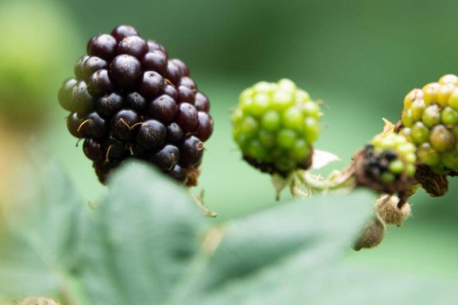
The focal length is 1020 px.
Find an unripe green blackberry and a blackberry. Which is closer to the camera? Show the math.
Unripe green blackberry: at (276, 127), depth ~ 12.2 cm
Blackberry: at (137, 106), depth ~ 14.6 cm
Compare the depths: 12.2 < 14.6
Closer to the camera: unripe green blackberry
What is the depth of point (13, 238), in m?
0.105
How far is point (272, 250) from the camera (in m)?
0.101
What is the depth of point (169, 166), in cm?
14.6
